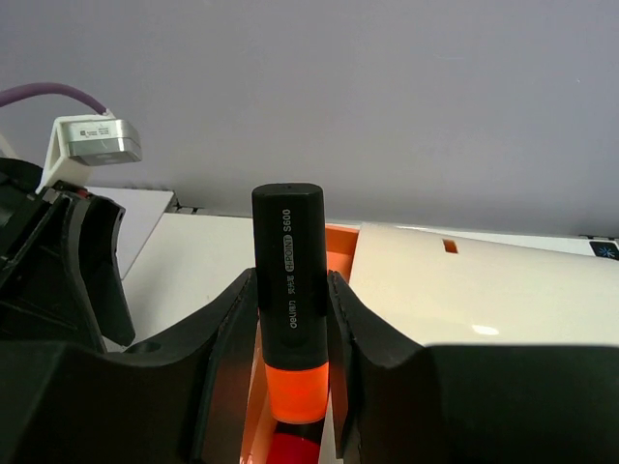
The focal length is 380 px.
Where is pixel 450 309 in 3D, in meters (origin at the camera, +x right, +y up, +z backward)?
(0.070, -0.036, -0.188)

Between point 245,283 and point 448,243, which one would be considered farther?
point 448,243

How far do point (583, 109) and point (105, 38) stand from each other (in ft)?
2.025

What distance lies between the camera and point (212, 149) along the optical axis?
0.590 meters

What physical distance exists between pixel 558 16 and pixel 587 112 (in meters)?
0.132

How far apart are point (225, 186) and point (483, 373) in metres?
0.635

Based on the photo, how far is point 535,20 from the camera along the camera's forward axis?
408mm

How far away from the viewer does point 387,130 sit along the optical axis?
0.526 m

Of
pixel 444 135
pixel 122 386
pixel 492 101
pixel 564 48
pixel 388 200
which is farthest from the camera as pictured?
pixel 388 200

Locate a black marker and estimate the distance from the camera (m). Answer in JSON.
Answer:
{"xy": [287, 251], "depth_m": 0.131}

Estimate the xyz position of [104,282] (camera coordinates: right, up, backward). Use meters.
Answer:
(-0.174, -0.038, -0.319)

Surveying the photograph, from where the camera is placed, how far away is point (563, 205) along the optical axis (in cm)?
57.2

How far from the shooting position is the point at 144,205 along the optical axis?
0.637 metres

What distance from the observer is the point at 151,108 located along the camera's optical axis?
1.816ft

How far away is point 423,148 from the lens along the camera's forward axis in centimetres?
53.7

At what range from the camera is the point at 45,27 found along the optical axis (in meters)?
0.490

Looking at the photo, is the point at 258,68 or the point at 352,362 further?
the point at 258,68

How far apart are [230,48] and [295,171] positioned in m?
0.198
